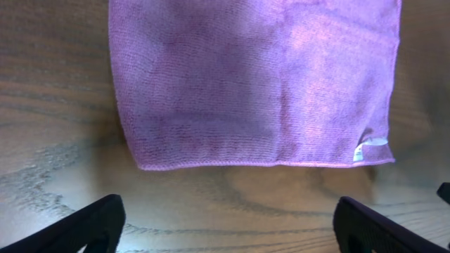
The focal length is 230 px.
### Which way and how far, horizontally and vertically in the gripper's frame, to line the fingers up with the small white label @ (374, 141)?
You'd move 5.8 in to the right and 1.5 in down.

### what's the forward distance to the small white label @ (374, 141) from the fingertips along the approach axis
Around 4.9 in to go.

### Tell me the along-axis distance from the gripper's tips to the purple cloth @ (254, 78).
Estimated 4.1 in.

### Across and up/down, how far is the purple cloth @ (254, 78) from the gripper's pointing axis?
In the tool frame, pointing the fingers straight at the purple cloth @ (254, 78) calls for a shift of 0.9 in to the right and 1.1 in up.

